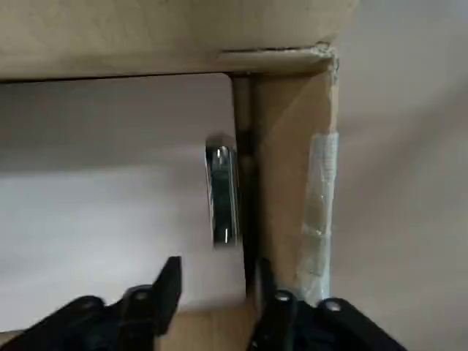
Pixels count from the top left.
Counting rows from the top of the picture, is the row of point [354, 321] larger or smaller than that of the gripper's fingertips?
larger
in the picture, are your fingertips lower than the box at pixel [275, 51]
yes
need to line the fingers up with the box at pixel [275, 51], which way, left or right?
right
